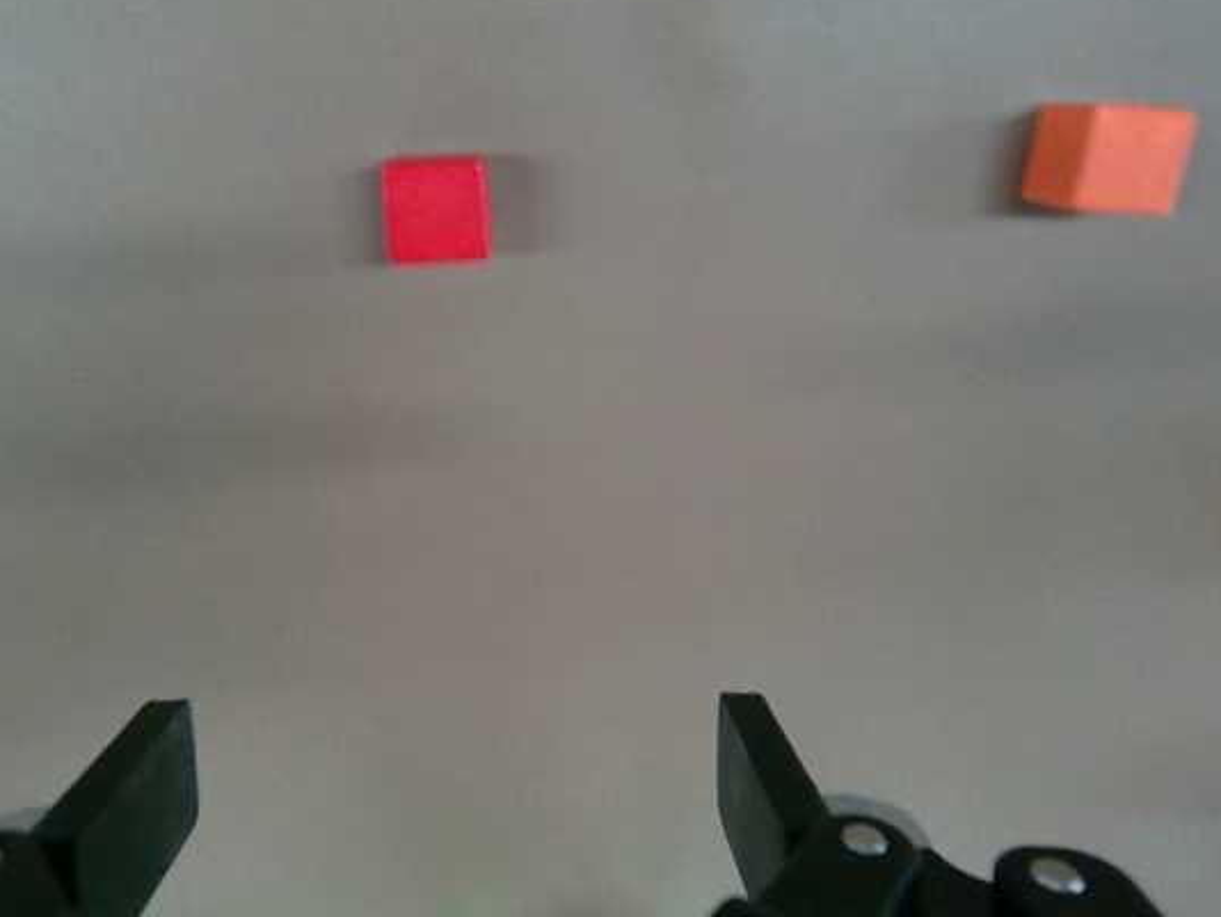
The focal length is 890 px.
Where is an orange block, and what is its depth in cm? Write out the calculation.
Location: (1096, 156)
Endpoints: (1105, 211), (1112, 103)
Span in pixels = sqrt((1112 - 1105)^2 + (211 - 103)^2) = 108 px
Real span ≈ 5.0 cm
Depth = focal length * real span / span in pixels = 890 * 5.0 / 108 = 41.2 cm
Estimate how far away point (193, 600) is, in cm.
53.5
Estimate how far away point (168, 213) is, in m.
0.46
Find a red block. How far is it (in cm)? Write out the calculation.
Location: (435, 195)
Endpoints: (435, 156), (435, 261)
Span in pixels = 261 - 156 = 105 px
Real span ≈ 5.0 cm
Depth = focal length * real span / span in pixels = 890 * 5.0 / 105 = 42.4 cm
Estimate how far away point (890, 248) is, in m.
0.48
